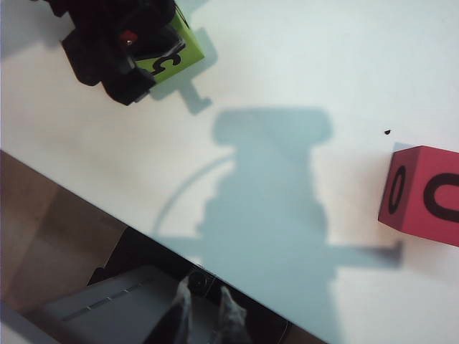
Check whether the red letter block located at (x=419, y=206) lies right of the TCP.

yes

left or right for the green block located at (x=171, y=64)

left

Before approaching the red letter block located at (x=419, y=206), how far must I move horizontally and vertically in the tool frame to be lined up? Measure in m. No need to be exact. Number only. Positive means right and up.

[0.11, -0.03]

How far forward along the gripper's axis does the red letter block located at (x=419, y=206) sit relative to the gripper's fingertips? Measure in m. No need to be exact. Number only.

0.08

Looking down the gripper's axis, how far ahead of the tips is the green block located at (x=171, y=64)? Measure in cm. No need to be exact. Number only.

19

